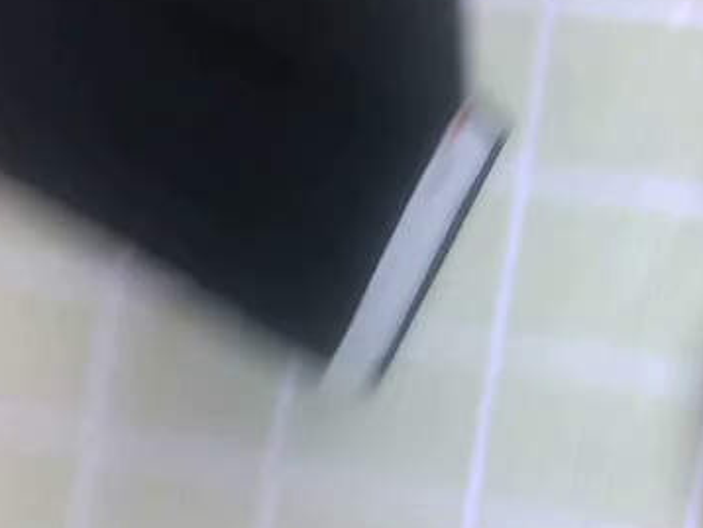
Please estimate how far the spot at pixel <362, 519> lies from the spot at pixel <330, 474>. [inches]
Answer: 0.5 inches.
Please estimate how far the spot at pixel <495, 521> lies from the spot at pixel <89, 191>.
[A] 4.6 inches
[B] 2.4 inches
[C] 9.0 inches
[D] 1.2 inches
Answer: A
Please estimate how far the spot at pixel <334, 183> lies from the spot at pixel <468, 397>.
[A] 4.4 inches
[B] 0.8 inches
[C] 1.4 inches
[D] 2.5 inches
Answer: D
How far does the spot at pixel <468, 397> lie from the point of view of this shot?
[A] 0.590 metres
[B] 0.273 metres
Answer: B
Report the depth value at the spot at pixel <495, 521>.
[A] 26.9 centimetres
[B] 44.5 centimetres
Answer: A
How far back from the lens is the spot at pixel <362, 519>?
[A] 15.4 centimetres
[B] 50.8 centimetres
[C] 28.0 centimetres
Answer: C
